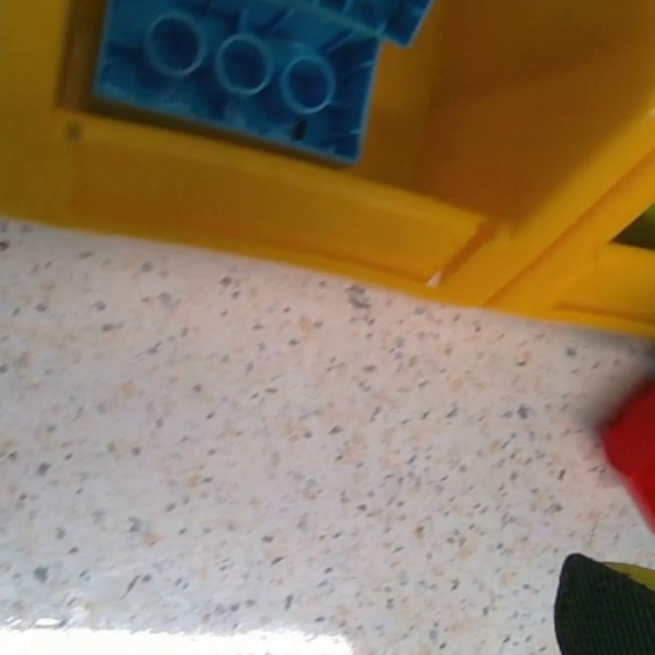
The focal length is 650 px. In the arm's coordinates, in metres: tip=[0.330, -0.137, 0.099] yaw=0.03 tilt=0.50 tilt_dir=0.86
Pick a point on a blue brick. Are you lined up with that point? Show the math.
Blue brick: pixel (206, 49)
Spot straight below the gripper: (137, 447)
Offset right in the picture ≈ 0.013 m
Offset up in the picture ≈ 0.096 m
Picture right, in the arm's axes = (cos(yaw), sin(yaw)) = (cos(0.03), sin(0.03)) = (1.000, 0.030)
Picture up, in the arm's axes = (-sin(yaw), cos(yaw)) = (-0.030, 1.000)
Move = offset right · picture right + offset up · picture up = 0.013 · (1.000, 0.030) + 0.096 · (-0.030, 1.000) = (0.010, 0.096) m
Goal = tip + move = (0.330, -0.137) + (0.010, 0.096) = (0.340, -0.041) m
Distance to move = √(0.010² + 0.096²) = 0.097 m
Lined up (within 0.02 m)? 0.097 ≥ 0.02, so no
